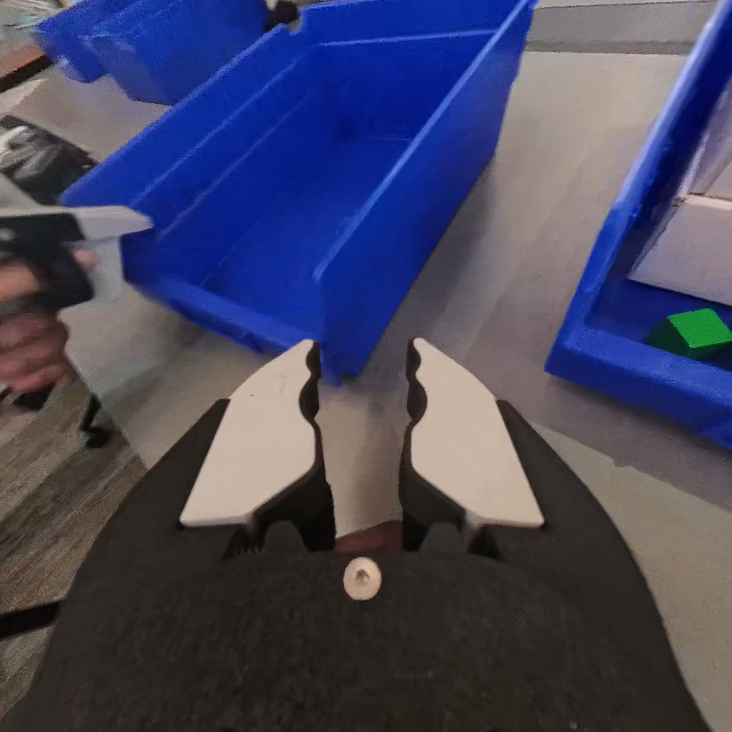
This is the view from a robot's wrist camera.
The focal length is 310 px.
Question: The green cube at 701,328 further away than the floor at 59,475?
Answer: no

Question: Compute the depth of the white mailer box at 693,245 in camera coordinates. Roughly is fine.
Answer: Approximately 6 in.

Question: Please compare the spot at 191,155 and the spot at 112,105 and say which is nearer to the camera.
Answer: The spot at 191,155 is closer.

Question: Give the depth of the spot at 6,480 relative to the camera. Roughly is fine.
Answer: 43 in from the camera.

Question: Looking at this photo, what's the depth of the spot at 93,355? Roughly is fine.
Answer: Around 11 in.

